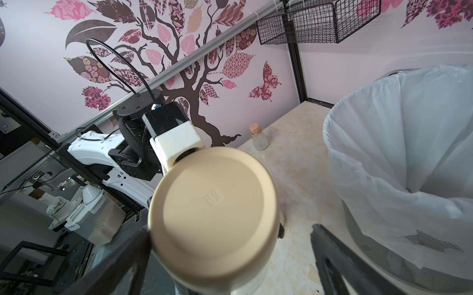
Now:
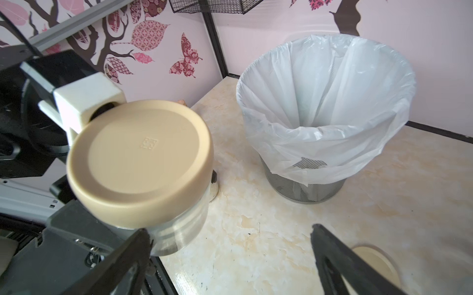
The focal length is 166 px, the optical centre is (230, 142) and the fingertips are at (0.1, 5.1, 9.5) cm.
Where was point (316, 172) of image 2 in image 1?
[440, 257]
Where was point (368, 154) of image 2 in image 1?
out of view
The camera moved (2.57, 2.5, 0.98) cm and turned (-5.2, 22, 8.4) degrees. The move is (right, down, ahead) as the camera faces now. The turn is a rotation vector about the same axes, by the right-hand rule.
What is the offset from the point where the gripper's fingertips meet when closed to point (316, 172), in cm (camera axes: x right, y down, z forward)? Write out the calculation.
Match in image 1: (440, 257)
Lens distortion: small, but non-square pixels can throw off triangulation
Depth by eye ≈ 25.7 cm
Right of the camera ≈ 13.3 cm
Down from the camera ≈ 4.4 cm
From the fingertips = (right, down, depth) - fingertips = (13.3, 4.4, 25.7) - (0.1, 5.1, 9.5) = (13.2, -0.7, 16.2) cm
Would closing now pinch that exact spot? no
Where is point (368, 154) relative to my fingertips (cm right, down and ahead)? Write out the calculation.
Match in image 1: out of view, so can't triangulate
Depth by eye ≈ 24.0 cm
Right of the camera = (x - centre x) · depth / focal length = (368 - 230) · 24.0 / 166 = 20.0 cm
Down from the camera = (y - centre y) · depth / focal length = (154 - 142) · 24.0 / 166 = 1.7 cm
From the fingertips = (right, down, depth) - fingertips = (20.0, 1.7, 24.0) - (0.1, 5.1, 9.5) = (19.9, -3.4, 14.5) cm
Would closing now pinch that exact spot? no
